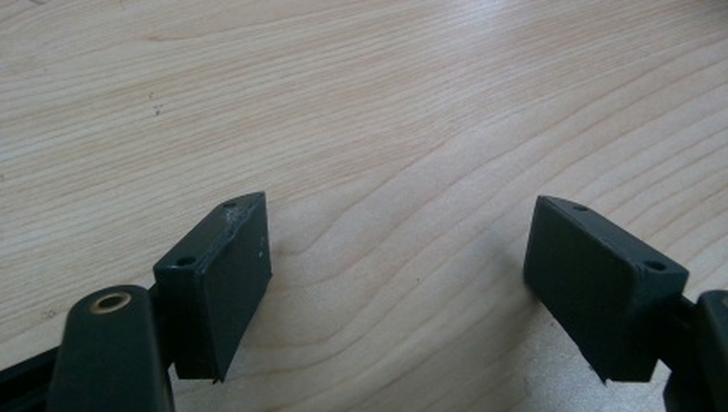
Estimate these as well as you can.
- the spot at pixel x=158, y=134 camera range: 12 centimetres
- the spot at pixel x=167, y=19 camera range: 15 centimetres
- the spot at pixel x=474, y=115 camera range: 13 centimetres
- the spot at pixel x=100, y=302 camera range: 6 centimetres
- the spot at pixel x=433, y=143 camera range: 12 centimetres
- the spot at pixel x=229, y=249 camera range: 7 centimetres
